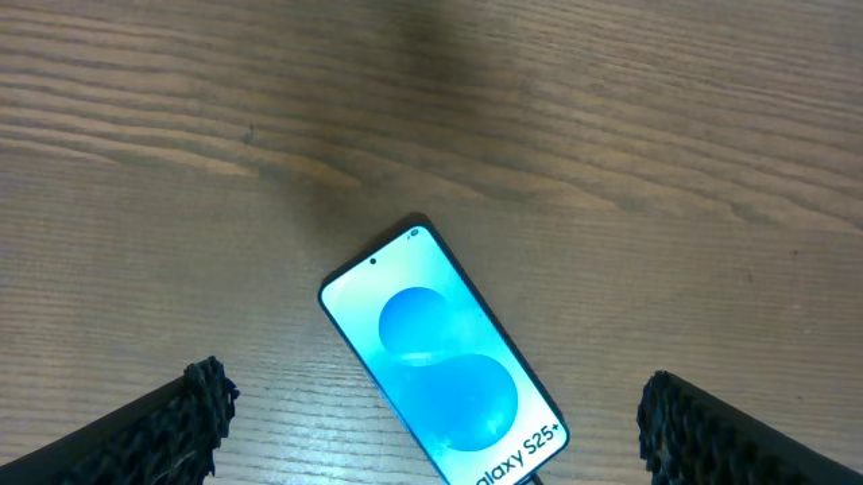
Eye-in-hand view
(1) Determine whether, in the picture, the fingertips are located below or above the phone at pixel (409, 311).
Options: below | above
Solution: below
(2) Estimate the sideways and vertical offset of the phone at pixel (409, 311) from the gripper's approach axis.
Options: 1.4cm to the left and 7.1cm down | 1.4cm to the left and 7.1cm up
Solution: 1.4cm to the left and 7.1cm down
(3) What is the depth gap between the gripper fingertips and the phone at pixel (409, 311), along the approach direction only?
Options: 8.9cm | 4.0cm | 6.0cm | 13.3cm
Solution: 13.3cm
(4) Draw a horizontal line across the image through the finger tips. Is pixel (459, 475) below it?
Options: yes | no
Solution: yes
